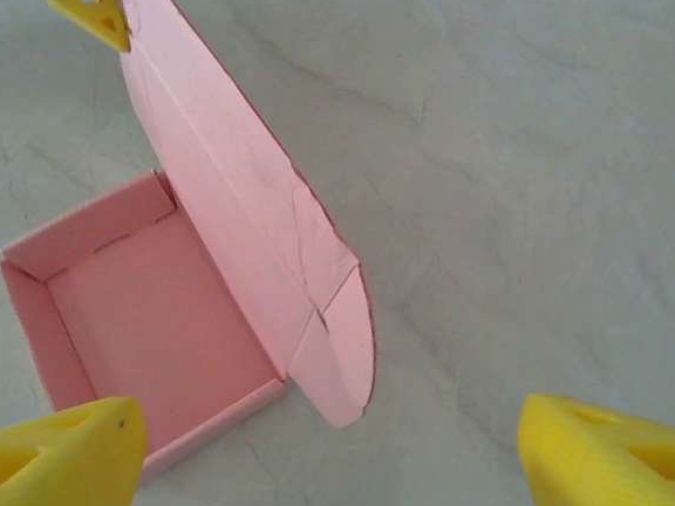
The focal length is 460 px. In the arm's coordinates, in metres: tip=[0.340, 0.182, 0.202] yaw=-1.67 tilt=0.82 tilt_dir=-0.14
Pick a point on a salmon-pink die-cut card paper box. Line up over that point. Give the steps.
Salmon-pink die-cut card paper box: at (203, 285)
Going straight down, the gripper lands at: (315, 423)
Offset right in the image ≈ -0.073 m
Offset up in the image ≈ 0.083 m
Image right, in the arm's axes = (cos(yaw), sin(yaw)) = (cos(-1.67), sin(-1.67)) = (-0.099, -0.995)
Image up, in the arm's axes = (-sin(yaw), cos(yaw)) = (0.995, -0.099)
Move = offset right · image right + offset up · image up = -0.073 · (-0.099, -0.995) + 0.083 · (0.995, -0.099) = (0.090, 0.064) m
Target = tip + move = (0.340, 0.182) + (0.090, 0.064) = (0.430, 0.246) m
Length of the move = √(0.090² + 0.064²) = 0.110 m
Lined up already (within 0.02 m)? 0.110 ≥ 0.02, so no
